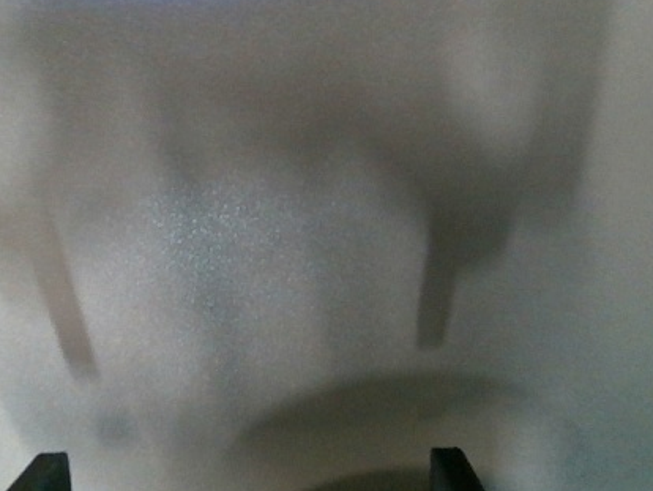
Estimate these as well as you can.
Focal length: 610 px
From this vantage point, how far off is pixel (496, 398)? In this image, the depth of pixel (496, 398) is roughly 7.0 inches.
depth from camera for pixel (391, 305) From where the picture was taken, pixel (391, 305) is about 6.1 inches away.
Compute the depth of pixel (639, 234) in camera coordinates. The camera sees pixel (639, 234) at a depth of 6.0 inches.
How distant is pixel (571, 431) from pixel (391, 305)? Taking depth into account, pixel (391, 305) and pixel (571, 431) are 3.0 inches apart.
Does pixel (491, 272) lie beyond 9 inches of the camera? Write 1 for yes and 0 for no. 0
